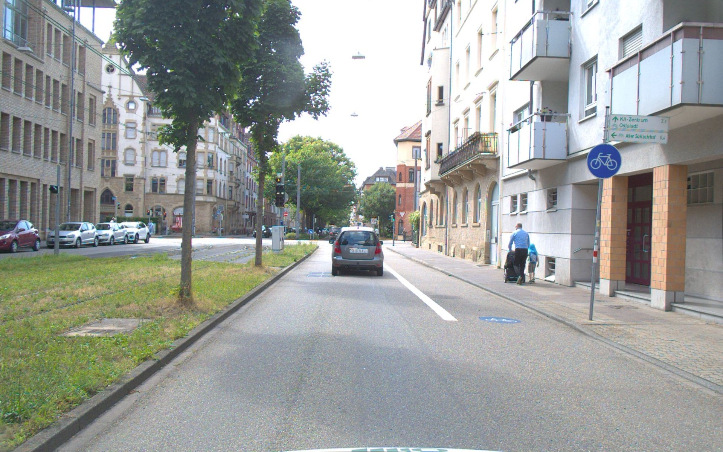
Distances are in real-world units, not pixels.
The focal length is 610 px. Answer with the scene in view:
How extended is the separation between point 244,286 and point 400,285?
4525 mm

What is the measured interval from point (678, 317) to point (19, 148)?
3717cm

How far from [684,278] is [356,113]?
1234 inches

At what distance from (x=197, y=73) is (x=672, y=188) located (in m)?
9.36

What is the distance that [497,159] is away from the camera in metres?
26.1

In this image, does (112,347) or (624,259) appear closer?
(112,347)

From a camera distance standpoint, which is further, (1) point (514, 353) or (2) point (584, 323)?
(2) point (584, 323)

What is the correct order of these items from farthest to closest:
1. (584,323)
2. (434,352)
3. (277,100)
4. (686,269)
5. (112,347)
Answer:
(277,100), (686,269), (584,323), (434,352), (112,347)

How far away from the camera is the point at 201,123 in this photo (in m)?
10.9

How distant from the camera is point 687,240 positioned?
40.2 feet

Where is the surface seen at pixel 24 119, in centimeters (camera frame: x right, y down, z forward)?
(-2074, -591, 3674)

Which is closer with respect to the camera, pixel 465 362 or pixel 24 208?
pixel 465 362

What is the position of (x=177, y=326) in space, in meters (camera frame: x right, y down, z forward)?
(-2.63, 1.38, 8.43)

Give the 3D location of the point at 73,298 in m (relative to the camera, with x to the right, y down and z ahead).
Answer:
(-5.62, 1.38, 11.63)

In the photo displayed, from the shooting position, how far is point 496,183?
27.0 metres

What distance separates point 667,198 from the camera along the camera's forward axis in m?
12.4

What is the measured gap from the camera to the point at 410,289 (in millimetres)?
15784

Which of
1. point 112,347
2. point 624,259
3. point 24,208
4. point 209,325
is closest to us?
point 112,347

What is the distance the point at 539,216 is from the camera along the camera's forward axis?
66.8 feet

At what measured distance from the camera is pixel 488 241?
27896 millimetres

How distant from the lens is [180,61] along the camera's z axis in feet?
30.8

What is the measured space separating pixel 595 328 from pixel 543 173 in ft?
35.0

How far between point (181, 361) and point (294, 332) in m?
2.09
